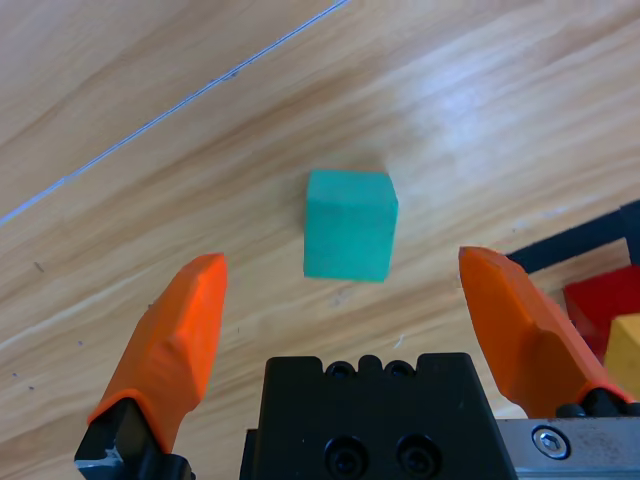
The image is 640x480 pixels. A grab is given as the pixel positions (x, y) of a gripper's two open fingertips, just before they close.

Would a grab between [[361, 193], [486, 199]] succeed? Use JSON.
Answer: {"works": false, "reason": "finger_hits_object"}

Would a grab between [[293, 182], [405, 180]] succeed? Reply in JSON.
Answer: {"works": true}

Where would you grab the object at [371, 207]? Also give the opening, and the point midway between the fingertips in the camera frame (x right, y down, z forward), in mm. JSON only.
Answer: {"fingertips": [[287, 211], [407, 216]], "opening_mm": 62, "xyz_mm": [14, -15, 202]}

